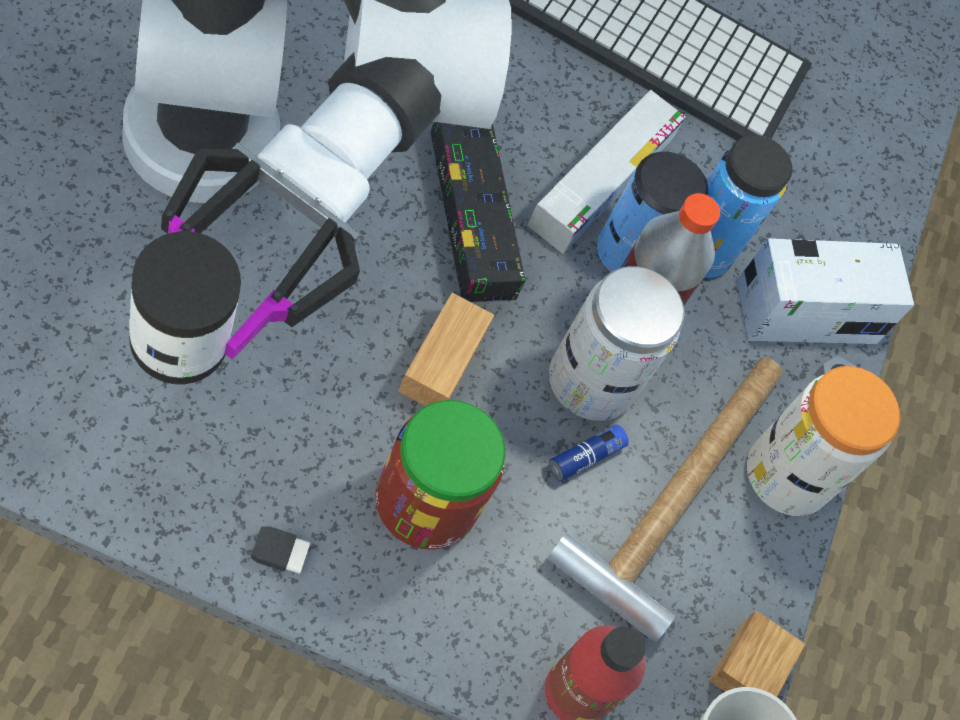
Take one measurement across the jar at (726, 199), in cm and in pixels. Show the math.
Physical size ~ 5.6 cm
Endpoints: (708, 186), (760, 223)
Size in pixels = sqrt((760 - 708)**2 + (223 - 186)**2) = 64 px
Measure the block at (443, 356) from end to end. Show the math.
Physical size ~ 9.7 cm
Endpoints: (419, 401), (472, 304)
Size in pixels = sqrt((472 - 419)**2 + (401 - 304)**2) = 111 px
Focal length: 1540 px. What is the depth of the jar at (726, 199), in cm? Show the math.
Distance from the camera = focal length * physical size / size in pixels = 1540 * 5.6 / 64 = 134.8 cm
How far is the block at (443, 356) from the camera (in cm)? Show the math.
Distance from the camera = focal length * physical size / size in pixels = 1540 * 9.7 / 111 = 134.6 cm
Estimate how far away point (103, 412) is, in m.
1.235
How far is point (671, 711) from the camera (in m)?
1.227
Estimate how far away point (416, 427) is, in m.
1.163
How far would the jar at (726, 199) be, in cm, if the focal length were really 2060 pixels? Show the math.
Distance from the camera = focal length * physical size / size in pixels = 2060 * 5.6 / 64 = 180.2 cm
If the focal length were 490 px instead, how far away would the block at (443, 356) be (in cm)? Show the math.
Distance from the camera = focal length * physical size / size in pixels = 490 * 9.7 / 111 = 42.8 cm
